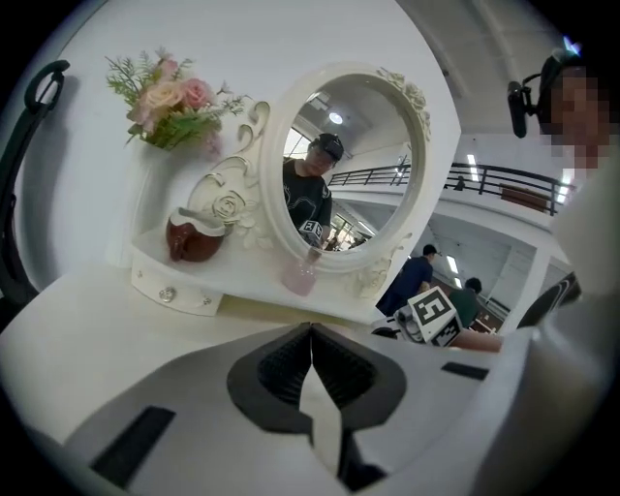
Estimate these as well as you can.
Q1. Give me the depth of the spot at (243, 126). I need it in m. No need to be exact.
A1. Roughly 0.22 m from the viewpoint.

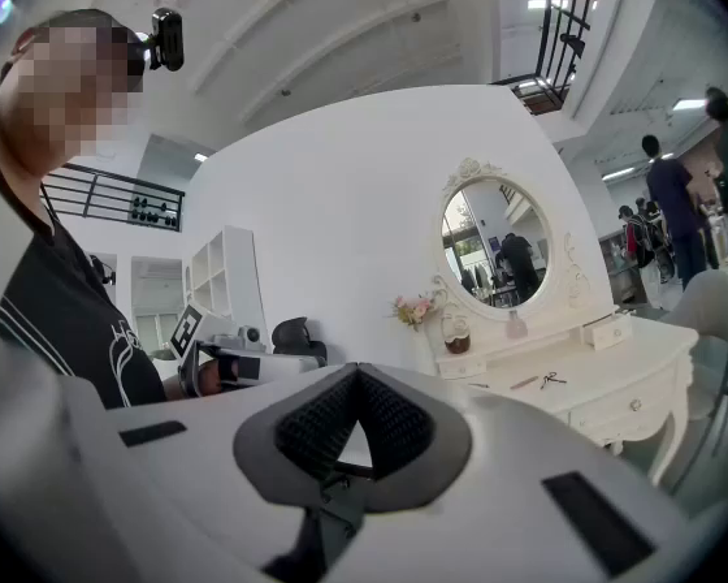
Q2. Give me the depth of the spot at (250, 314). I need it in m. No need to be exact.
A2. Roughly 1.28 m from the viewpoint.

